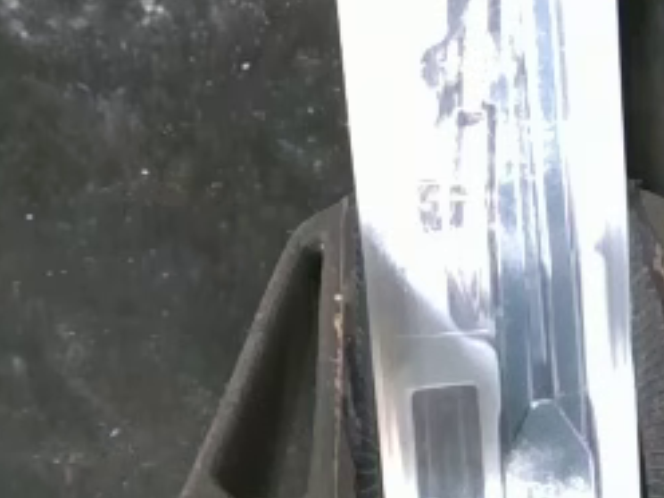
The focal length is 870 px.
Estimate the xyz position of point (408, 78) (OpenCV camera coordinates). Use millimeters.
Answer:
(10, -22, 112)

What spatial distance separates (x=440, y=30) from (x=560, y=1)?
1.6 cm

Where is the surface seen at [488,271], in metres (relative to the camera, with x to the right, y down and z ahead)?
(0.021, 0.003, 0.114)

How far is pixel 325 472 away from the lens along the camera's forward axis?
8.2 cm

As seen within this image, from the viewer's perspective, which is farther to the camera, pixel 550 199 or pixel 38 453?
pixel 38 453

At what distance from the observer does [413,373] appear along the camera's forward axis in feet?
0.380

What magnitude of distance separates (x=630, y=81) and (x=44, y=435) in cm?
10.3

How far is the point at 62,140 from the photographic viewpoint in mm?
131

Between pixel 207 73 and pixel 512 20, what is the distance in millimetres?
45

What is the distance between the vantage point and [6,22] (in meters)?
0.130

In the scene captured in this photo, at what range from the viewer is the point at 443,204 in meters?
0.113

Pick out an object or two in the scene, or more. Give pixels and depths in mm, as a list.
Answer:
- pack (475, 127): 112 mm

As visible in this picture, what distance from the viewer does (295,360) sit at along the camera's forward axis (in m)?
0.099

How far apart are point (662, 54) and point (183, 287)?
0.078 metres

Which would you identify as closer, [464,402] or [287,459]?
[287,459]

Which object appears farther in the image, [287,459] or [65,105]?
[65,105]

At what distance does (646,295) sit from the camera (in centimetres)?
10.5

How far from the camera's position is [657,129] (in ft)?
0.402
